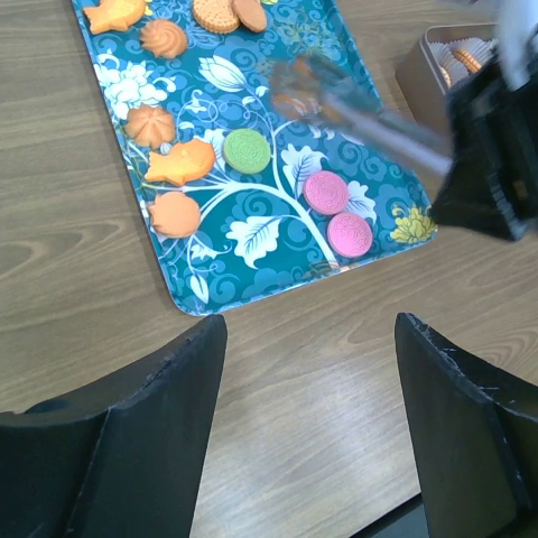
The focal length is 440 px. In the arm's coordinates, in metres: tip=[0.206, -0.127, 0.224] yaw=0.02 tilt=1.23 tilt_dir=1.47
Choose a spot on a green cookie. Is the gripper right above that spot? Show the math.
Green cookie: at (247, 148)
Where the gripper would land: (230, 380)
Gap right in the picture ≈ 0.002 m
Gap up in the picture ≈ 0.206 m
Picture right, in the arm's axes = (cos(yaw), sin(yaw)) = (cos(0.02), sin(0.02)) = (1.000, 0.020)
Picture up, in the arm's axes = (-sin(yaw), cos(yaw)) = (-0.020, 1.000)
Move = gap right × picture right + gap up × picture up = 0.002 × (1.000, 0.020) + 0.206 × (-0.020, 1.000) = (-0.002, 0.206) m
Goal = tip + move = (0.206, -0.127) + (-0.002, 0.206) = (0.204, 0.079) m
Distance to move = √((-0.002)² + 0.206²) = 0.206 m
Lined up (within 0.02 m)? 0.206 ≥ 0.02, so no
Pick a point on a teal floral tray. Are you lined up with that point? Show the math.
Teal floral tray: at (259, 246)
Where the gripper would land: (230, 380)
Gap right in the picture ≈ 0.018 m
Gap up in the picture ≈ 0.114 m
Picture right, in the arm's axes = (cos(yaw), sin(yaw)) = (cos(0.02), sin(0.02)) = (1.000, 0.020)
Picture up, in the arm's axes = (-sin(yaw), cos(yaw)) = (-0.020, 1.000)
Move = gap right × picture right + gap up × picture up = 0.018 × (1.000, 0.020) + 0.114 × (-0.020, 1.000) = (0.016, 0.114) m
Goal = tip + move = (0.206, -0.127) + (0.016, 0.114) = (0.222, -0.013) m
Distance to move = √(0.016² + 0.114²) = 0.115 m
Lined up (within 0.02 m)? 0.115 ≥ 0.02, so no
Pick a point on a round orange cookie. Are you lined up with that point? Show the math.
Round orange cookie: at (174, 212)
Where the gripper would land: (230, 380)
Gap right in the picture ≈ -0.054 m
Gap up in the picture ≈ 0.128 m
Picture right, in the arm's axes = (cos(yaw), sin(yaw)) = (cos(0.02), sin(0.02)) = (1.000, 0.020)
Picture up, in the arm's axes = (-sin(yaw), cos(yaw)) = (-0.020, 1.000)
Move = gap right × picture right + gap up × picture up = -0.054 × (1.000, 0.020) + 0.128 × (-0.020, 1.000) = (-0.057, 0.127) m
Goal = tip + move = (0.206, -0.127) + (-0.057, 0.127) = (0.149, 0.000) m
Distance to move = √((-0.057)² + 0.127²) = 0.139 m
Lined up (within 0.02 m)? 0.139 ≥ 0.02, so no
